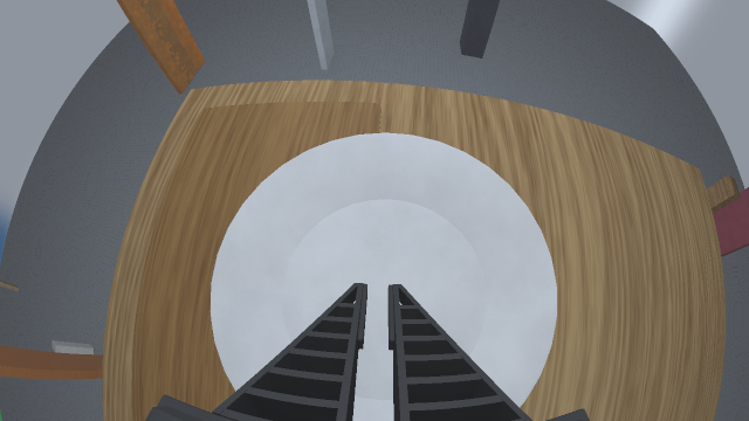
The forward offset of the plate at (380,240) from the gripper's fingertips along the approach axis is 78 mm.
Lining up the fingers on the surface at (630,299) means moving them 237 mm right and 68 mm down.
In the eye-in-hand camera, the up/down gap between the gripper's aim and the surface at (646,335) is 97 mm down.
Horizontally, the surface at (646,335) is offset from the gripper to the right.
